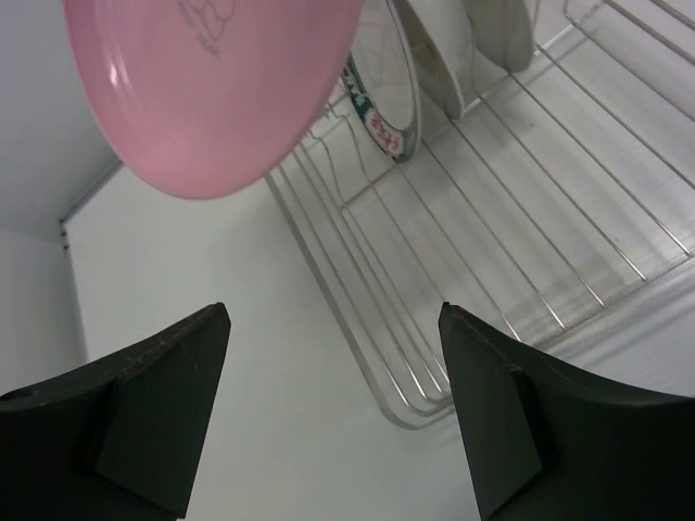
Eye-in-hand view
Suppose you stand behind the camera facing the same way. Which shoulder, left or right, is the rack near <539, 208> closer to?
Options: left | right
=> right
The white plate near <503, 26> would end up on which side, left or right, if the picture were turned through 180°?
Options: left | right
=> left
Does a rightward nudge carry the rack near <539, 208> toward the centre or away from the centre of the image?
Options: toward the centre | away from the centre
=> away from the centre
